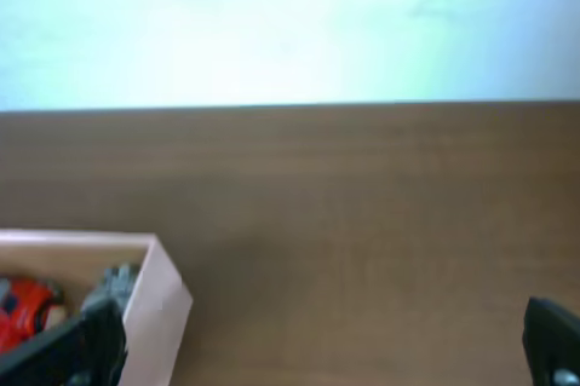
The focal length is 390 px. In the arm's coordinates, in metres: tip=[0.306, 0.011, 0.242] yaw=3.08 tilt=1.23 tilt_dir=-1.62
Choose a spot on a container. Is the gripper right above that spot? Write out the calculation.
Container: pixel (161, 306)
Spot straight below the gripper: below the picture
Gap right in the picture ~ -0.132 m
Gap up in the picture ~ 0.110 m
Picture right, in the arm's axes = (cos(yaw), sin(yaw)) = (cos(3.08), sin(3.08)) = (-0.998, 0.062)
Picture up, in the arm's axes = (-sin(yaw), cos(yaw)) = (-0.062, -0.998)
Move = gap right * picture right + gap up * picture up = -0.132 * (-0.998, 0.062) + 0.110 * (-0.062, -0.998) = (0.125, -0.118) m
Target = tip + move = (0.306, 0.011) + (0.125, -0.118) = (0.431, -0.107) m
Distance to move = sqrt(0.125**2 + (-0.118)**2) = 0.172 m
Lined up (within 0.02 m)? 0.172 >= 0.02, so no
